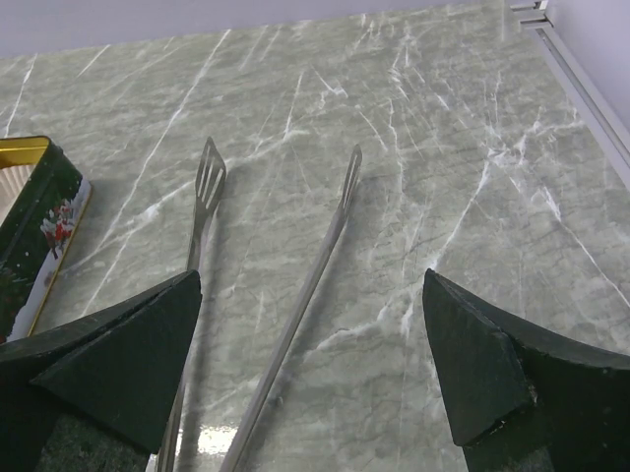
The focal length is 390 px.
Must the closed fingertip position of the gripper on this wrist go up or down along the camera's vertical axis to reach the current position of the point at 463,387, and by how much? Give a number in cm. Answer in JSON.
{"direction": "down", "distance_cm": 2.4}

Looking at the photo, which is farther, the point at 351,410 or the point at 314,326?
the point at 314,326

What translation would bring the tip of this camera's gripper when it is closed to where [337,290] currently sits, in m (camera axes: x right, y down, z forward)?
(0.015, 0.019, 0.110)

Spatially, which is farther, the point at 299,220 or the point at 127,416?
the point at 299,220

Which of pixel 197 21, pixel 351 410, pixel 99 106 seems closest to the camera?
pixel 351 410

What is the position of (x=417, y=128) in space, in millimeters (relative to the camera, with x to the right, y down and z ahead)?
(84, -93, 339)

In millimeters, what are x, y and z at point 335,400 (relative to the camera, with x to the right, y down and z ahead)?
(7, 96, 221)

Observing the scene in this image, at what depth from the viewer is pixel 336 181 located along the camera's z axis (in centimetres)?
31.4

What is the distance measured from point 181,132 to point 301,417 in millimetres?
276

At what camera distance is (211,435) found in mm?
217

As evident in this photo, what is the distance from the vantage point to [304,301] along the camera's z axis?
0.257 metres

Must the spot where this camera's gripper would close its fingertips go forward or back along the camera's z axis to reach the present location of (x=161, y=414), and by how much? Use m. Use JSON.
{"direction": "back", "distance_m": 0.032}

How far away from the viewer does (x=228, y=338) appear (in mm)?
247

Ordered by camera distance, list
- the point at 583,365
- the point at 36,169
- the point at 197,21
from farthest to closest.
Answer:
1. the point at 197,21
2. the point at 36,169
3. the point at 583,365

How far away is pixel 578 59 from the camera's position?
1.347 feet

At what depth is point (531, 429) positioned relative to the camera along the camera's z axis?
0.070 meters

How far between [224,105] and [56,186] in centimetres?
16.6

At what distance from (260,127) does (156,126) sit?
0.105 metres

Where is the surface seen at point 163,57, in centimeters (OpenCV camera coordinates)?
(-18.2, -20.2, 44.0)

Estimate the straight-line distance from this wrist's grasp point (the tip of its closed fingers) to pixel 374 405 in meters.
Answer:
0.110

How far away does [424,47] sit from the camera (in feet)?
1.332

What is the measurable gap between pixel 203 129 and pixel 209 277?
0.161 m

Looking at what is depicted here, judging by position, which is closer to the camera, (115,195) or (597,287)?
(597,287)

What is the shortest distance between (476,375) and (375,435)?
13.7 cm

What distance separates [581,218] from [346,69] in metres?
0.256

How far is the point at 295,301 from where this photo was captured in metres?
0.258

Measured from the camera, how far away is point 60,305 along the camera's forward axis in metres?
0.272
